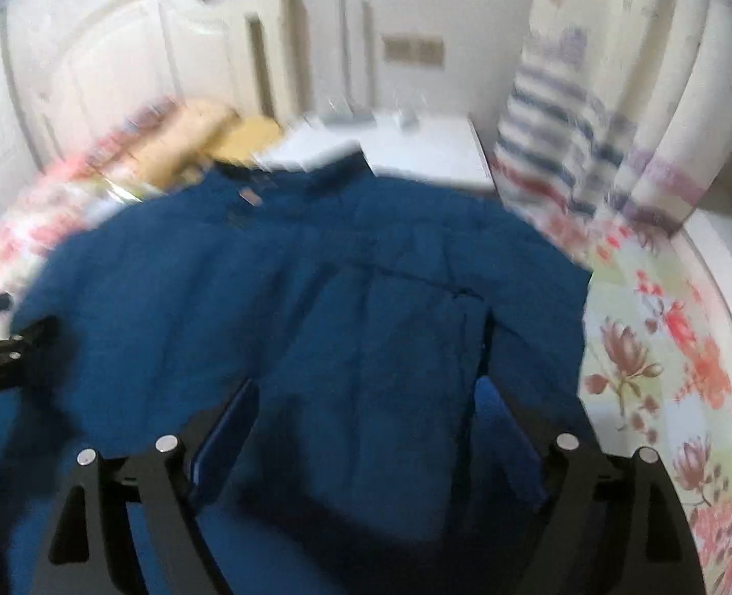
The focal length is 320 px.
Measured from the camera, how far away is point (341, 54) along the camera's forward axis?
2.342 feet

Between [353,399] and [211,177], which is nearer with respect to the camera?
[353,399]

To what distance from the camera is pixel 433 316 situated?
157 millimetres

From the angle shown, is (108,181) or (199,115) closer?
(108,181)

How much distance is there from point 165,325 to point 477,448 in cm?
16.7

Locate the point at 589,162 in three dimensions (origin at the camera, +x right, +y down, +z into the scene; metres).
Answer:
(0.374, -0.226, 0.402)

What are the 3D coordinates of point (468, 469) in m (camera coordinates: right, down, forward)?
(0.041, 0.070, 0.112)

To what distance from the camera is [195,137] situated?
708mm

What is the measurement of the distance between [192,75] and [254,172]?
0.88m

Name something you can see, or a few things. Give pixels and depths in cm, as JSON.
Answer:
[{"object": "white nightstand", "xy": [420, 153], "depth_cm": 64.7}, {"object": "jacket", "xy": [316, 277], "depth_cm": 17.7}]

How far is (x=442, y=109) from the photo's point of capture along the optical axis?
2.649 ft

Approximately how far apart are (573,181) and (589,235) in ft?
1.21

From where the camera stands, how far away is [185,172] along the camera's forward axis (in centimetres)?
70.9

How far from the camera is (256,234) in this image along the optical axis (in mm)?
208

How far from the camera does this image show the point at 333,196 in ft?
0.83

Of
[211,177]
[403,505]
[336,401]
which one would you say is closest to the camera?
[403,505]

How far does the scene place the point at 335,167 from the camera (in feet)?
0.87

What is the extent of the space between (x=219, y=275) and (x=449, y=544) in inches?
7.20
